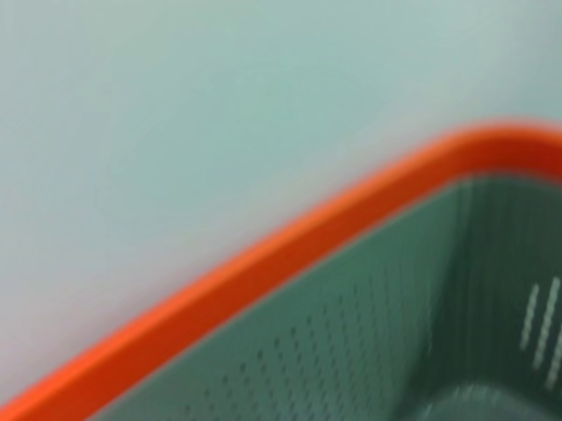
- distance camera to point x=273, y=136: 23 centimeters
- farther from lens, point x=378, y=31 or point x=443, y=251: point x=443, y=251
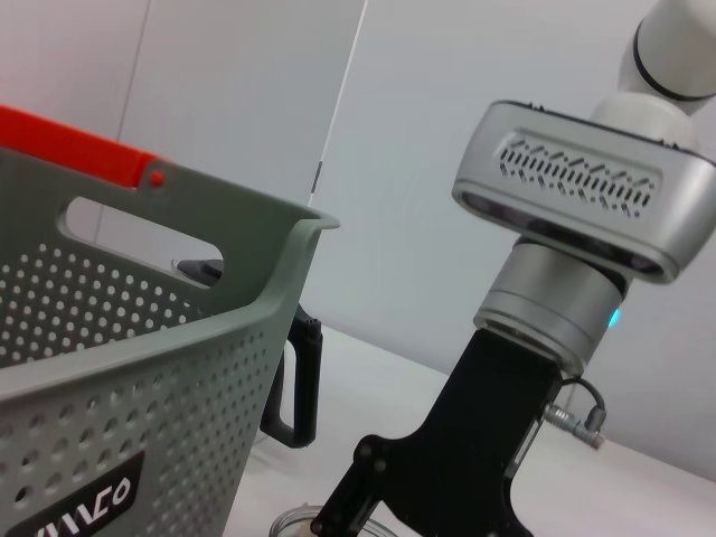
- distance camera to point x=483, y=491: 29 centimeters
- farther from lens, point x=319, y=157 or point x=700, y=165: point x=319, y=157
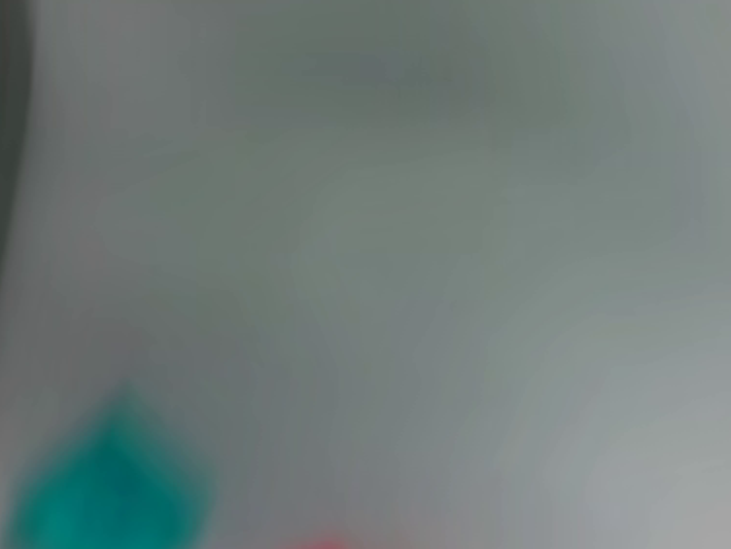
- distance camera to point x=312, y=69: 31 centimeters
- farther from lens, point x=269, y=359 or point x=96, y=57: point x=96, y=57
